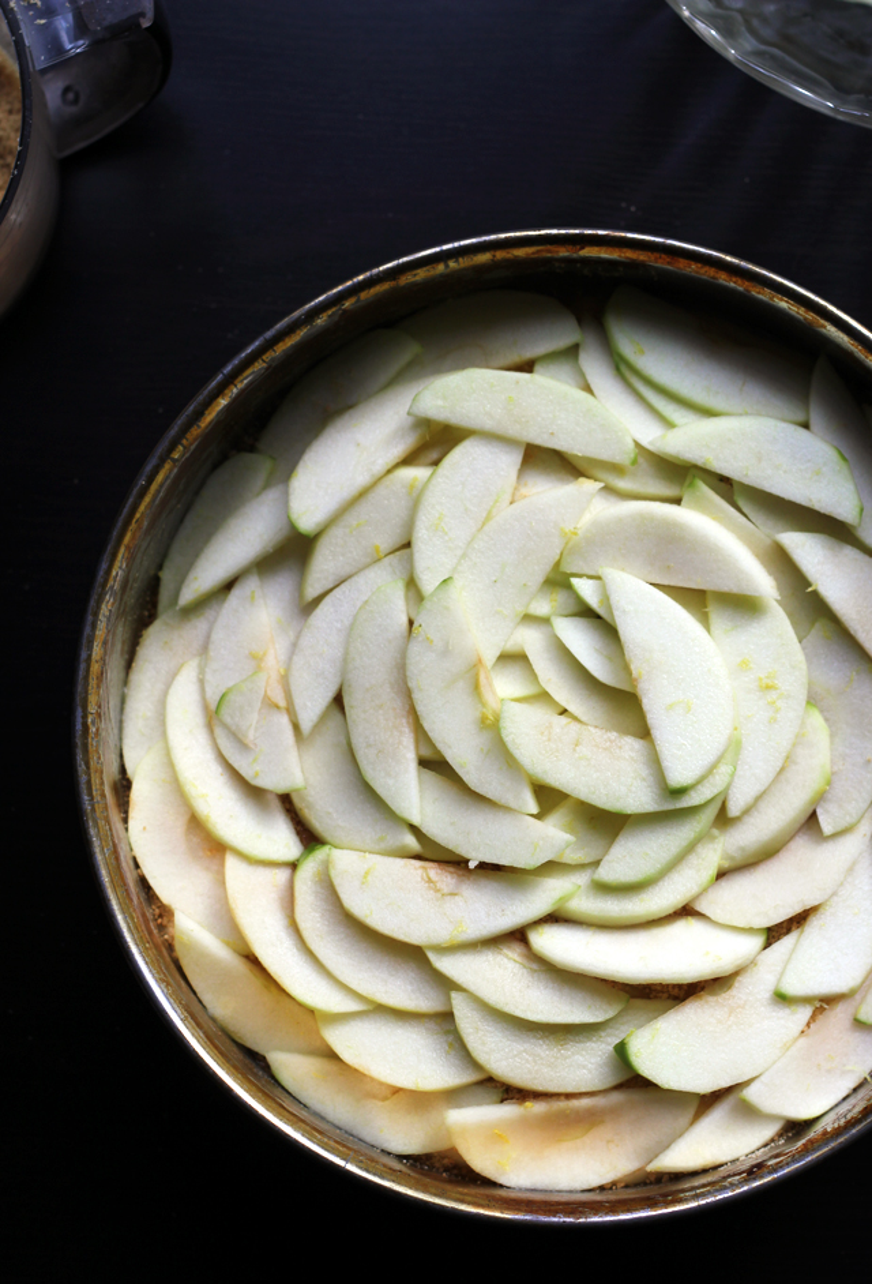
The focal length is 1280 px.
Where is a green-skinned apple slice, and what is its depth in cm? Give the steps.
Position in the image: (439, 898)
Endpoints: (335, 888), (553, 907)
Size in pixels = sqrt((553 - 335)^2 + (907 - 888)^2) = 219 px
Real size ≈ 5.7 cm
Distance from the camera = focal length * real size / size in pixels = 1280 * 5.7 / 219 = 33.3 cm
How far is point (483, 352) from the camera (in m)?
0.344
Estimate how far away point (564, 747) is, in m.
0.330
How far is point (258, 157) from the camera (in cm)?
38.7
